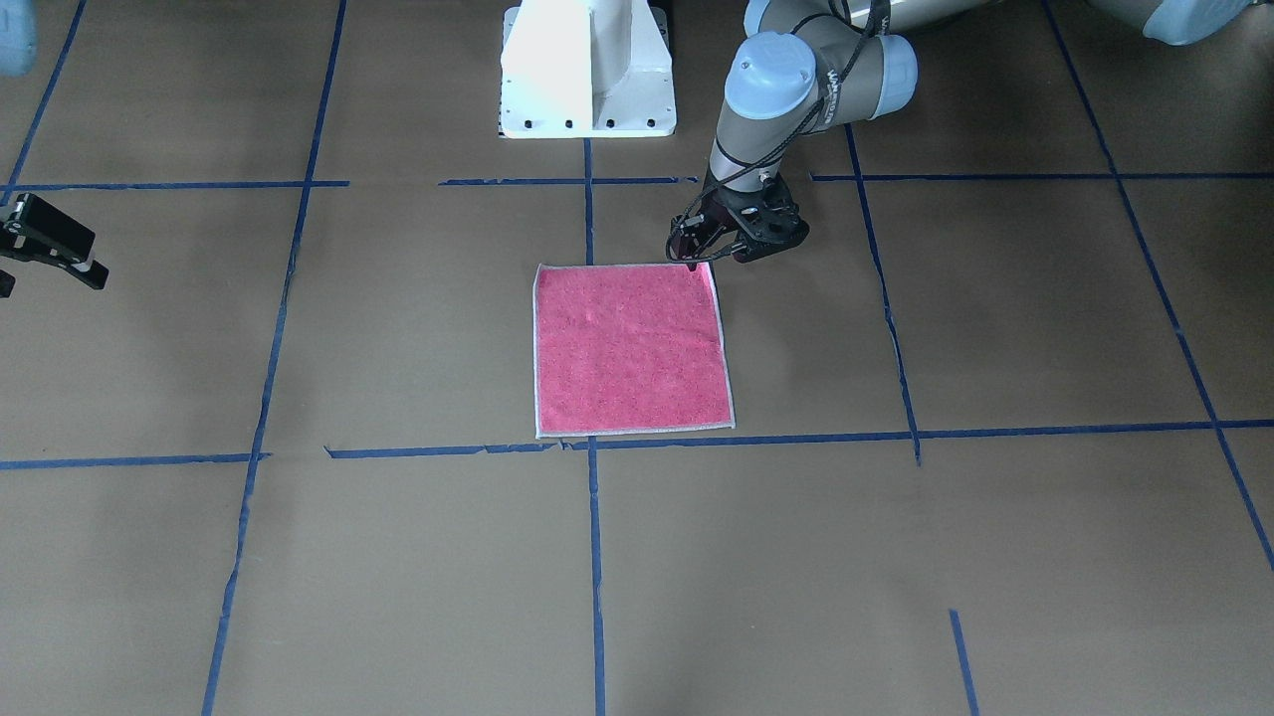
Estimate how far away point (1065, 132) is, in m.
1.07
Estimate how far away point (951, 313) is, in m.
0.93
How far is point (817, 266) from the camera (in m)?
0.96
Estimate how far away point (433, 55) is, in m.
1.08
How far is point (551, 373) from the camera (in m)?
0.87
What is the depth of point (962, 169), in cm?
103.2
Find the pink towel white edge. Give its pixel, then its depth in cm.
(620, 349), 88.6 cm
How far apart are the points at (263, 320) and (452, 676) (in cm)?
50.5
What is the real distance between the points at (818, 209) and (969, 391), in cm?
32.9
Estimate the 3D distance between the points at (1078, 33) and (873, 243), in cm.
61.4
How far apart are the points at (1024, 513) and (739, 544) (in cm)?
34.8
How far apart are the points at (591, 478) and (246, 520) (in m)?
0.39
